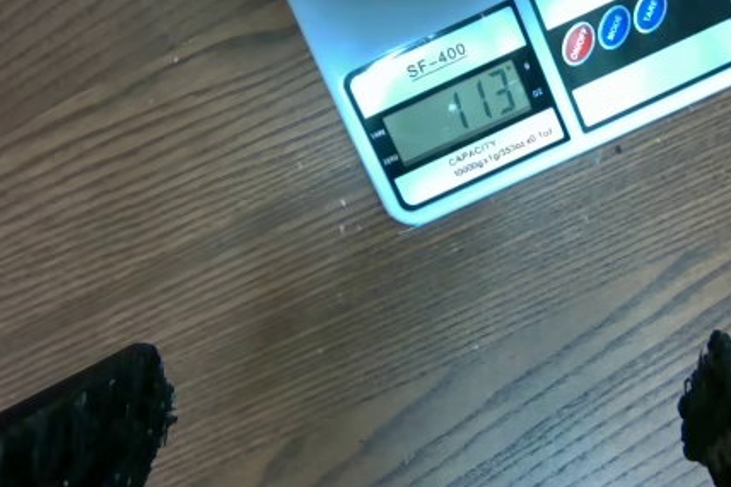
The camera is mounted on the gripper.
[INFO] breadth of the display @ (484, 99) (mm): 19
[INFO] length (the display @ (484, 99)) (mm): 52
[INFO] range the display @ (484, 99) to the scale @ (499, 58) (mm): 16
